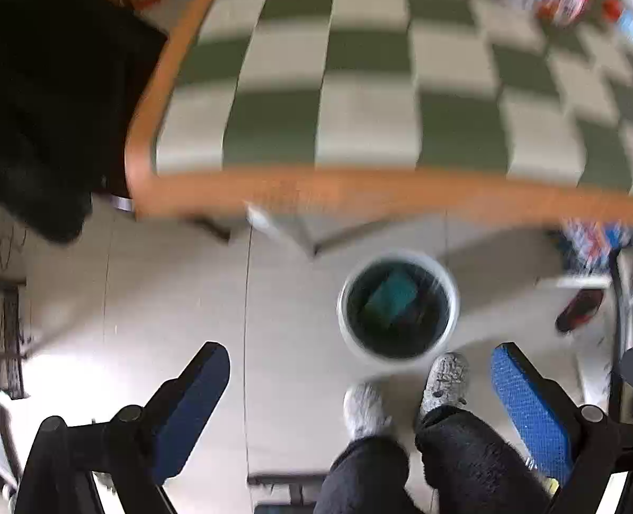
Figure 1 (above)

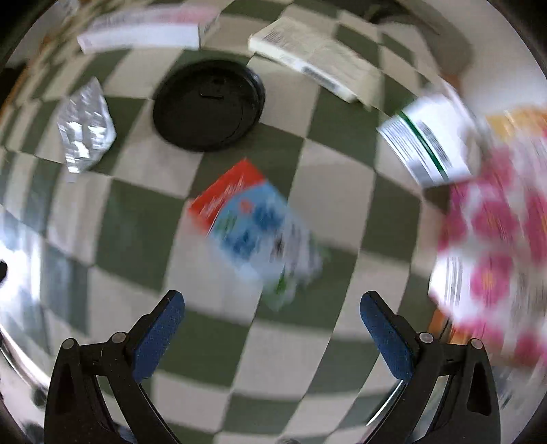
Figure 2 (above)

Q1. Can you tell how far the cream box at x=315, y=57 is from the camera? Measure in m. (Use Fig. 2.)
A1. I'd estimate 0.152 m.

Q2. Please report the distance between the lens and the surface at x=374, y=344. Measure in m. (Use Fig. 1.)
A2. That's 0.707 m.

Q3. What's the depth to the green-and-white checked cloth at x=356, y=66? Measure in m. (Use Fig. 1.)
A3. The depth is 0.225 m.

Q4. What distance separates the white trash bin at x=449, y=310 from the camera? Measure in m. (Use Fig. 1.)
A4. It's 0.638 m away.

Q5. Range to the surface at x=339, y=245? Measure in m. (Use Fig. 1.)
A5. Around 0.934 m.

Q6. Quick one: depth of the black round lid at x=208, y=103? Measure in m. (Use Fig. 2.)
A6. That's 0.147 m.

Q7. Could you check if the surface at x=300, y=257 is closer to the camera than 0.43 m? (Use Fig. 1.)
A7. nope

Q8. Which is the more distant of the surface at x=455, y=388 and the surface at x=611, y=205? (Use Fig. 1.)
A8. The surface at x=455, y=388 is the farther one.

